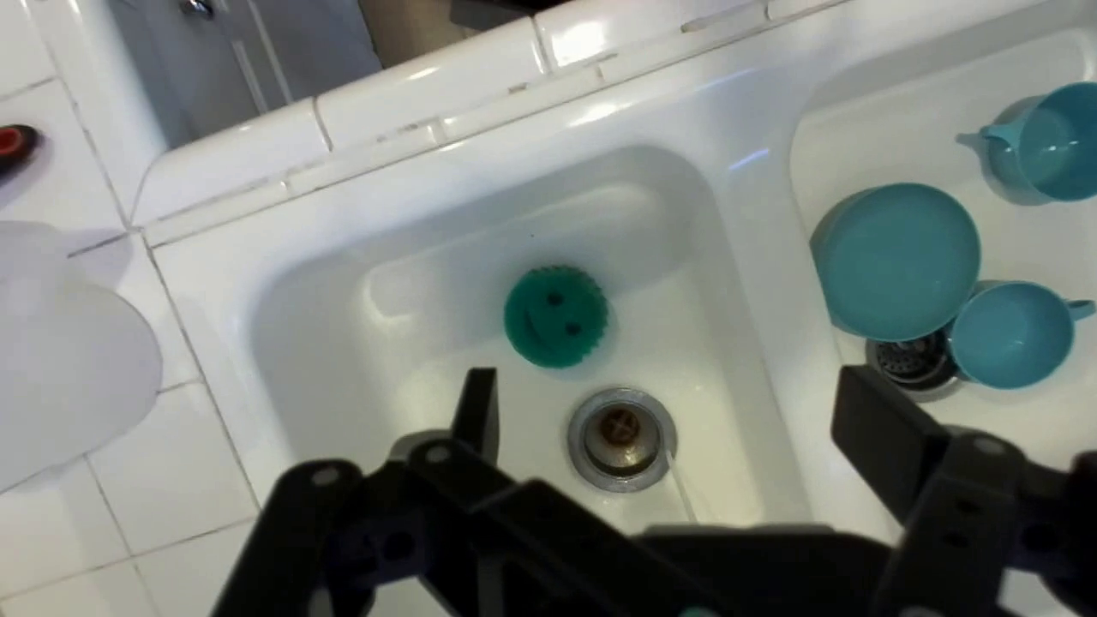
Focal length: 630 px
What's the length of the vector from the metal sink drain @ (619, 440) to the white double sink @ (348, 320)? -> Roughly 30.1 centimetres.
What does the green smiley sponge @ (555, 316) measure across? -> About 9.9 centimetres across.
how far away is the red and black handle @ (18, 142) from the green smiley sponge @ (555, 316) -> Straight line: 41.5 centimetres.
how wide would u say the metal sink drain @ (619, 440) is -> 11.2 centimetres
